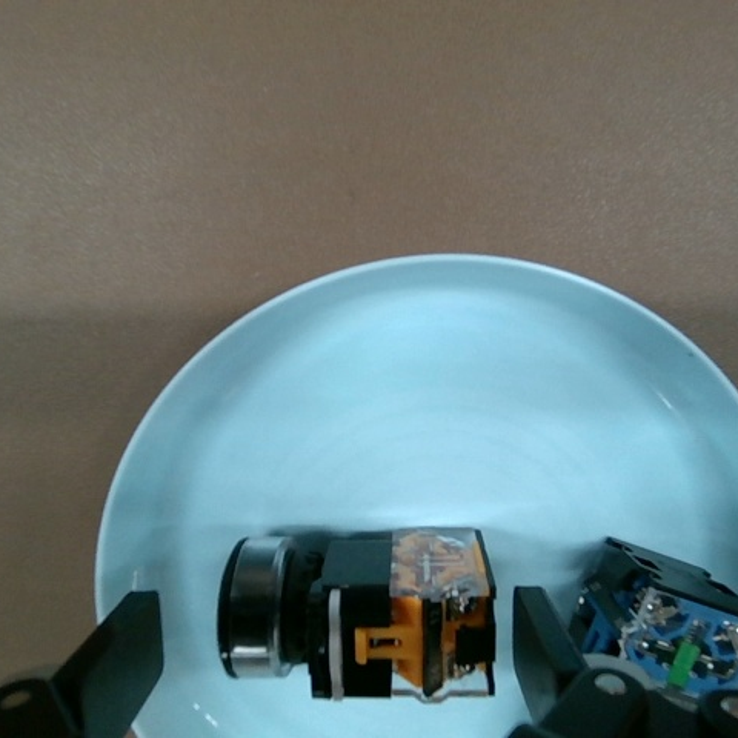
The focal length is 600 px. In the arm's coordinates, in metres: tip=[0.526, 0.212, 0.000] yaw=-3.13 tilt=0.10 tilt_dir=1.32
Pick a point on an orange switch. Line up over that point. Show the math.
Orange switch: pixel (374, 617)
Spot straight below the gripper: (341, 601)
Offset right in the image ≈ 0.010 m
Offset up in the image ≈ 0.011 m (measured in the arm's xy plane; from this camera angle, the point appears below the landing spot)
Image right, in the arm's axes = (cos(yaw), sin(yaw)) = (cos(-3.13), sin(-3.13)) = (-1.000, -0.012)
Image up, in the arm's axes = (-sin(yaw), cos(yaw)) = (0.012, -1.000)
Move = offset right × image right + offset up × image up = 0.010 × (-1.000, -0.012) + 0.011 × (0.012, -1.000) = (-0.010, -0.011) m
Goal = tip + move = (0.526, 0.212) + (-0.010, -0.011) = (0.516, 0.201) m
Length of the move = √((-0.010)² + (-0.011)²) = 0.015 m
Already lined up (within 0.02 m)? 0.015 < 0.02, so yes
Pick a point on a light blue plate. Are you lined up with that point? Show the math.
Light blue plate: pixel (451, 386)
Spot straight below the gripper: (341, 601)
Offset right in the image ≈ 0.031 m
Offset up in the image ≈ 0.059 m
Image right, in the arm's axes = (cos(yaw), sin(yaw)) = (cos(-3.13), sin(-3.13)) = (-1.000, -0.012)
Image up, in the arm's axes = (-sin(yaw), cos(yaw)) = (0.012, -1.000)
Move = offset right × image right + offset up × image up = 0.031 × (-1.000, -0.012) + 0.059 × (0.012, -1.000) = (-0.030, -0.059) m
Goal = tip + move = (0.526, 0.212) + (-0.030, -0.059) = (0.496, 0.153) m
Length of the move = √((-0.030)² + (-0.059)²) = 0.066 m
Lined up (within 0.02 m)? 0.066 ≥ 0.02, so no
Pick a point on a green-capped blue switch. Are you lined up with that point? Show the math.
Green-capped blue switch: pixel (668, 644)
Spot straight below the gripper: (341, 601)
Offset right in the image ≈ 0.083 m
Offset up in the image ≈ -0.003 m
Image right, in the arm's axes = (cos(yaw), sin(yaw)) = (cos(-3.13), sin(-3.13)) = (-1.000, -0.012)
Image up, in the arm's axes = (-sin(yaw), cos(yaw)) = (0.012, -1.000)
Move = offset right × image right + offset up × image up = 0.083 × (-1.000, -0.012) + (-0.003) × (0.012, -1.000) = (-0.083, 0.002) m
Goal = tip + move = (0.526, 0.212) + (-0.083, 0.002) = (0.443, 0.214) m
Length of the move = √((-0.083)² + 0.002²) = 0.083 m
Lined up (within 0.02 m)? 0.083 ≥ 0.02, so no
